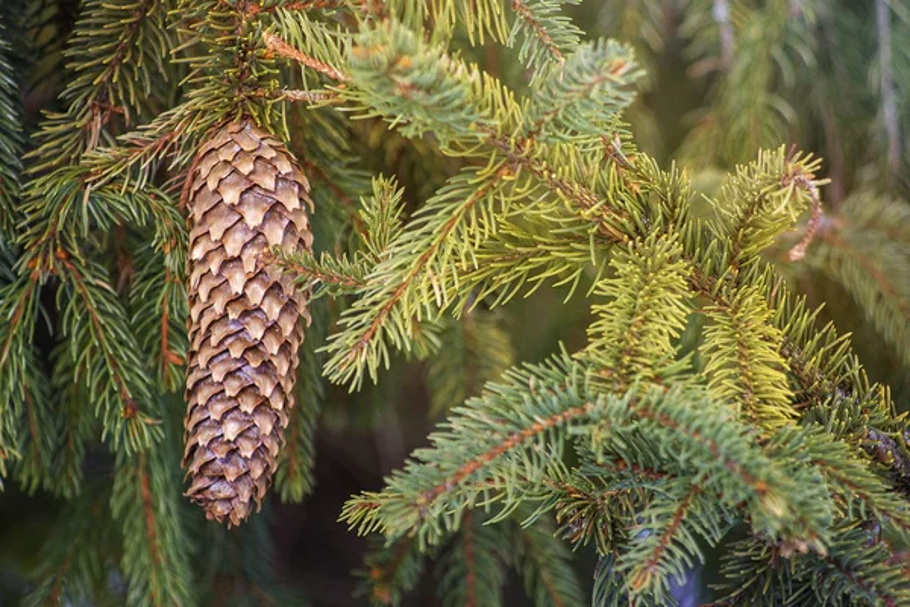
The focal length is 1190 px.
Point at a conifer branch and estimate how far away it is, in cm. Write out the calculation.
Pixel: (748, 360)
Opposite edges: (728, 298), (771, 428)
Apparent span = √((771 - 728)² + (428 - 298)²) = 137 px
Real span ≈ 4.1 cm
Distance = focal length · real span / apparent span = 1190 · 4.1 / 137 = 35.6 cm
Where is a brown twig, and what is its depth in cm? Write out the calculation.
Pixel: (301, 56)
Opposite edges: (266, 38), (346, 79)
Apparent span = √((346 - 266)² + (79 - 38)²) = 90 px
Real span ≈ 2.7 cm
Distance = focal length · real span / apparent span = 1190 · 2.7 / 90 = 35.7 cm
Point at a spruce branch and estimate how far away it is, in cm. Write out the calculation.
Pixel: (411, 278)
Opposite edges: (335, 381), (492, 167)
Apparent span = √((492 - 335)² + (381 - 167)²) = 265 px
Real span ≈ 7.9 cm
Distance = focal length · real span / apparent span = 1190 · 7.9 / 265 = 35.5 cm
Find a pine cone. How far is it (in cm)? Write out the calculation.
Pixel: (241, 314)
Opposite edges: (229, 524), (251, 123)
Apparent span = √((251 - 229)² + (524 - 123)²) = 402 px
Real span ≈ 12.7 cm
Distance = focal length · real span / apparent span = 1190 · 12.7 / 402 = 37.6 cm
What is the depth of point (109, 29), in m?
0.416
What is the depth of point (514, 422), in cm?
33.3
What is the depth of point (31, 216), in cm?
42.1
